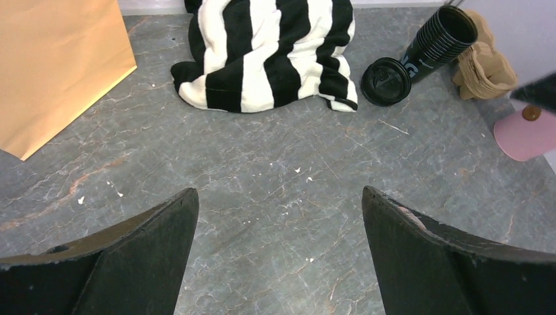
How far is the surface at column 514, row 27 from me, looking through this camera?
69.3 cm
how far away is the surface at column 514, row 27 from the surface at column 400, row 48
30.3 cm
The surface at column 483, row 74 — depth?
58.1 cm
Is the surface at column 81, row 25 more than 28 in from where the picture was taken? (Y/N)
N
